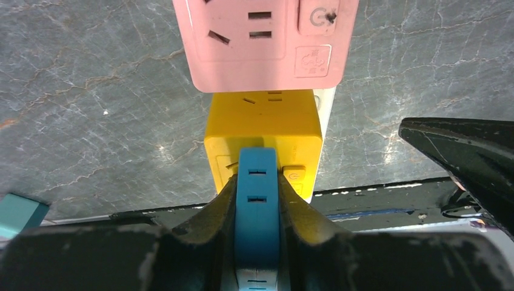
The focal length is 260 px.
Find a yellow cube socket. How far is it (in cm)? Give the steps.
Location: (263, 118)
Endpoints: (205, 144), (322, 144)
Apparent span = 322 − 205 = 117 px
Actual span ≈ 5.7 cm
Depth = focal length × actual span ÷ apparent span = 260 × 5.7 ÷ 117 = 12.7 cm
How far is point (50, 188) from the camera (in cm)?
30.2
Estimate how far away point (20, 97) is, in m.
0.209
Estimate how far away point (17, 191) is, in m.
0.303
